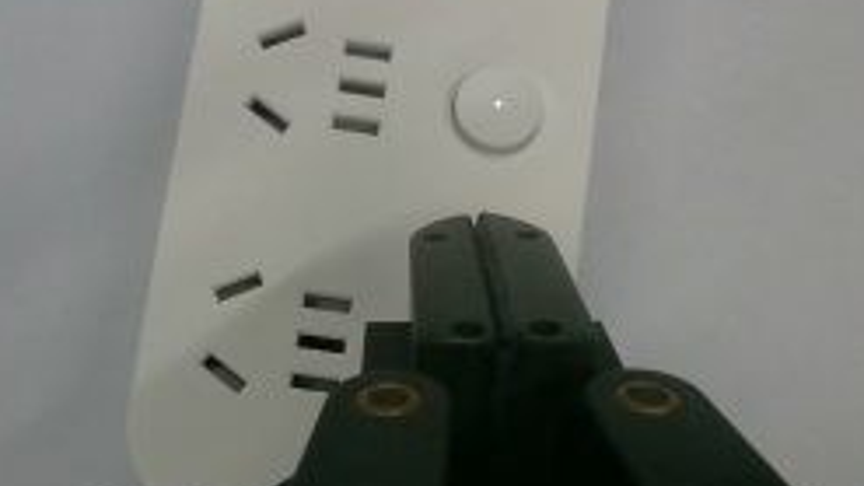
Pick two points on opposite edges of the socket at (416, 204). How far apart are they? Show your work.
Real size ~ 6.9 cm
Endpoints: (174, 164), (577, 231)
Size in the image = sqrt((577 - 174)**2 + (231 - 164)**2) = 409 px
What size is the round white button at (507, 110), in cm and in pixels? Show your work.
Real size ~ 1.5 cm
Endpoints: (456, 110), (543, 110)
Size in the image = 543 - 456 = 87 px
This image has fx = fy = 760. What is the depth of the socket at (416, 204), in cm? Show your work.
Depth = focal length * real size / size in the image = 760 * 6.9 / 409 = 12.8 cm
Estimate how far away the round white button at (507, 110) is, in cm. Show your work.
Depth = focal length * real size / size in the image = 760 * 1.5 / 87 = 13.1 cm
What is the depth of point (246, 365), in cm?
12.5
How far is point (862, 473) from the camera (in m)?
0.16
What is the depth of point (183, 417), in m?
0.12
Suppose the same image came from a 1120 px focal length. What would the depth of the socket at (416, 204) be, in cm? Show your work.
Depth = focal length * real size / size in the image = 1120 * 6.9 / 409 = 18.9 cm
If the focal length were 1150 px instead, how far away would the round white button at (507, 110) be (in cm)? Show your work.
Depth = focal length * real size / size in the image = 1150 * 1.5 / 87 = 19.8 cm
